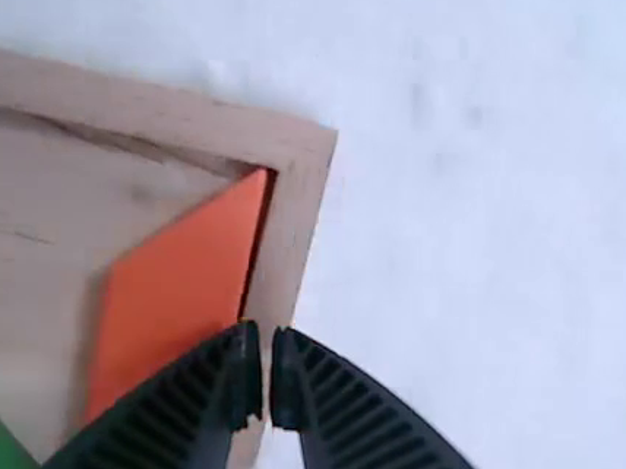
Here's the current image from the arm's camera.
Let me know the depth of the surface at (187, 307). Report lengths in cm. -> 11.8
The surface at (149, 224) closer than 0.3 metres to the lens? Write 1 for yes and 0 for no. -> 1
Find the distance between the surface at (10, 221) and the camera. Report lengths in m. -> 0.121
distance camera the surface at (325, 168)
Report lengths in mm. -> 119
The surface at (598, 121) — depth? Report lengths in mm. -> 134
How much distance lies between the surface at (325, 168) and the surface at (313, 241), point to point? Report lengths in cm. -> 1.7
